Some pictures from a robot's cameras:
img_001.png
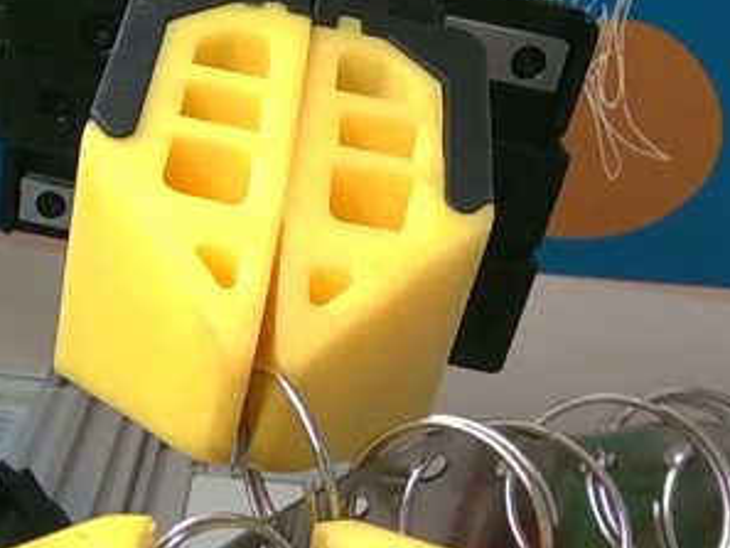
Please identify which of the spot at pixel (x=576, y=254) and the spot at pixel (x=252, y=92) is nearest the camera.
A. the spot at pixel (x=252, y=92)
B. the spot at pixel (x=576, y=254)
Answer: A. the spot at pixel (x=252, y=92)
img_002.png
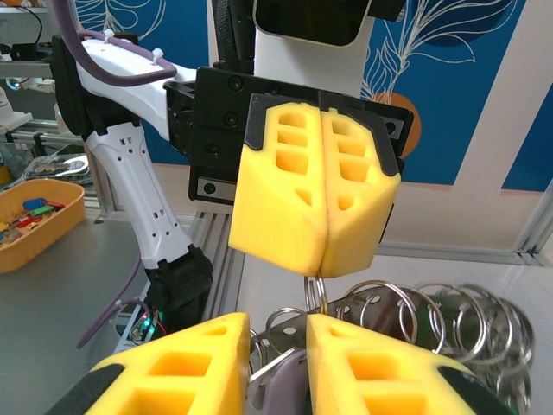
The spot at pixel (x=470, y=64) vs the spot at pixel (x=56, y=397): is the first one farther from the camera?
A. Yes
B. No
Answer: A. Yes
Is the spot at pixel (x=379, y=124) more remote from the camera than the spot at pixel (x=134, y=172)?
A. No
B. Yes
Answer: A. No
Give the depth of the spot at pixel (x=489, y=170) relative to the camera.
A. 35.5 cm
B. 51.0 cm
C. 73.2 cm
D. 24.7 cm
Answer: C. 73.2 cm
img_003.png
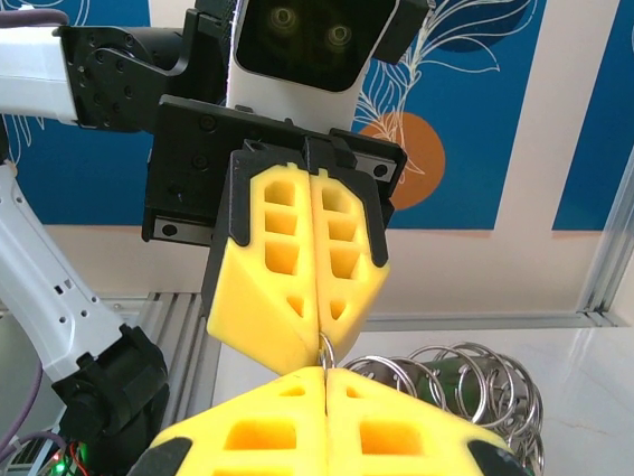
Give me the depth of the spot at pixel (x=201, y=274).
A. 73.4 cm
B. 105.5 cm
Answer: A. 73.4 cm
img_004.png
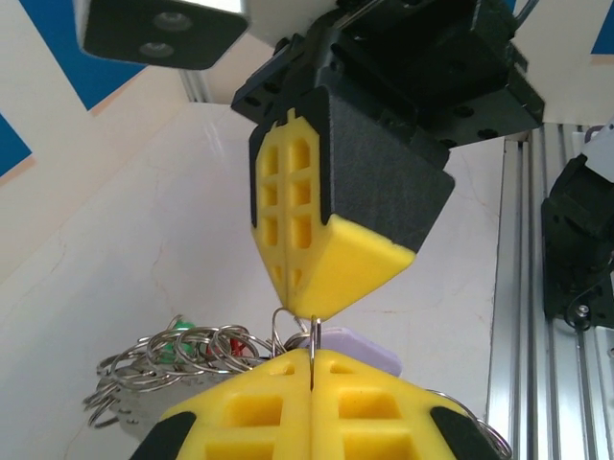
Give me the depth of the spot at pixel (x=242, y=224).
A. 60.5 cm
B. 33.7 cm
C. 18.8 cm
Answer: A. 60.5 cm
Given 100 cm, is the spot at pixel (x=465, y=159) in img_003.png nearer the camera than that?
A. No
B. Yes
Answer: B. Yes
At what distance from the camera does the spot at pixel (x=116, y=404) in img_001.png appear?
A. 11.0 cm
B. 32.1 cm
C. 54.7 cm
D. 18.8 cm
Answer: A. 11.0 cm
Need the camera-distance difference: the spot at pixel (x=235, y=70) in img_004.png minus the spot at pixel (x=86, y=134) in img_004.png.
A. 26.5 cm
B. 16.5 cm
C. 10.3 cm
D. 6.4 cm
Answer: B. 16.5 cm
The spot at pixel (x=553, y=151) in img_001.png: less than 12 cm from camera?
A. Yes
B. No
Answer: B. No
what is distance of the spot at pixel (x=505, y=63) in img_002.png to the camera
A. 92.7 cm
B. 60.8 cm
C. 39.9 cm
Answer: B. 60.8 cm
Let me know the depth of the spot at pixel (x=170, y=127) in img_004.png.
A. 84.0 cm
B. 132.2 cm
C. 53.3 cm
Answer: A. 84.0 cm
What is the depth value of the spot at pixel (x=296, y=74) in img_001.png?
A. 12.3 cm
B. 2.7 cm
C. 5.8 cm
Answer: A. 12.3 cm
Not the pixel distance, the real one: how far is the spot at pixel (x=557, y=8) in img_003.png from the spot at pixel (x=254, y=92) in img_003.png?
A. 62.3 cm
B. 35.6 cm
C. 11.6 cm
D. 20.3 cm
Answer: A. 62.3 cm
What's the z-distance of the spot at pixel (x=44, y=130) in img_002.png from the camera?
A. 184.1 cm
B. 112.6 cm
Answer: B. 112.6 cm
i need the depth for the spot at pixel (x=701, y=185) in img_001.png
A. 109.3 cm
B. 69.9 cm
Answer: B. 69.9 cm
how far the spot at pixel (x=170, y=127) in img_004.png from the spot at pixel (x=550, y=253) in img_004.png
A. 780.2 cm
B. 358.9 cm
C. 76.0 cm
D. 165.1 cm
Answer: C. 76.0 cm
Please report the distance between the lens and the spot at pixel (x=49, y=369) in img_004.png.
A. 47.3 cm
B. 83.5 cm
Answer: A. 47.3 cm
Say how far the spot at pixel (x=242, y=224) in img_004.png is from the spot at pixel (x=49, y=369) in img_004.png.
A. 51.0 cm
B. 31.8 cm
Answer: B. 31.8 cm
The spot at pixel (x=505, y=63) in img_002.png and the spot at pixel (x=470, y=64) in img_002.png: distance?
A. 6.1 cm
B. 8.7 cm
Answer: A. 6.1 cm
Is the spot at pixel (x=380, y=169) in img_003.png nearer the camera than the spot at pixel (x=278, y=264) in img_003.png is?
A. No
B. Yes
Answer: A. No
